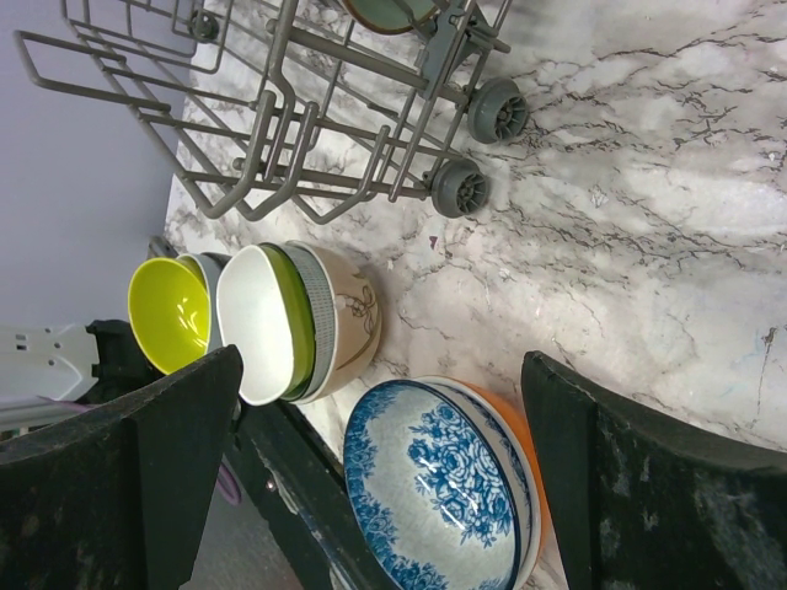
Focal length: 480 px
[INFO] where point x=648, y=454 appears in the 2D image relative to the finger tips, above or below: below
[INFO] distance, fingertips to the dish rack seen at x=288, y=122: 10.9 cm
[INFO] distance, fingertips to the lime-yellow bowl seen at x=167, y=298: 38.1 cm
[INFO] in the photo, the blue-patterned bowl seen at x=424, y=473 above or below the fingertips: below
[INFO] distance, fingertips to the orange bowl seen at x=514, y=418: 11.7 cm
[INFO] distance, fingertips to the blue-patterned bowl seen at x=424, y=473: 17.1 cm
